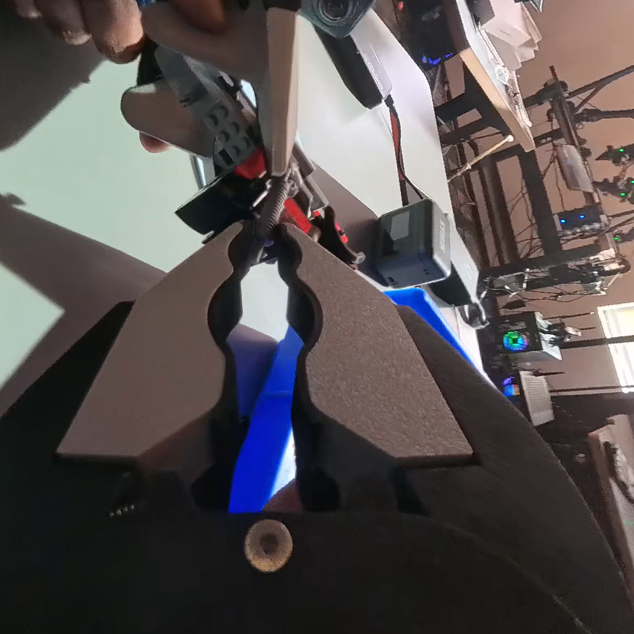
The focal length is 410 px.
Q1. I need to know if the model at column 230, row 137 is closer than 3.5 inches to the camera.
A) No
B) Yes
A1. A

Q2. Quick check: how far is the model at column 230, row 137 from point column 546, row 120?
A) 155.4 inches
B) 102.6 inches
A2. A

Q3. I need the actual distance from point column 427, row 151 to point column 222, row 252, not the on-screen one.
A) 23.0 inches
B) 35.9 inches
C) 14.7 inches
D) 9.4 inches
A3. A

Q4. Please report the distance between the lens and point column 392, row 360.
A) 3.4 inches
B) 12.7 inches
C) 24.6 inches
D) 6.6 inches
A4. A

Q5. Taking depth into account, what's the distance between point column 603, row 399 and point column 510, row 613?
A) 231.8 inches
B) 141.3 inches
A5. B

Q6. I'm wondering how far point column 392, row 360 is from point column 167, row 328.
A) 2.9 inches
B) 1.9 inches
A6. B

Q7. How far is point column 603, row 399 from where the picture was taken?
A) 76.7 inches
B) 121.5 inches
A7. B

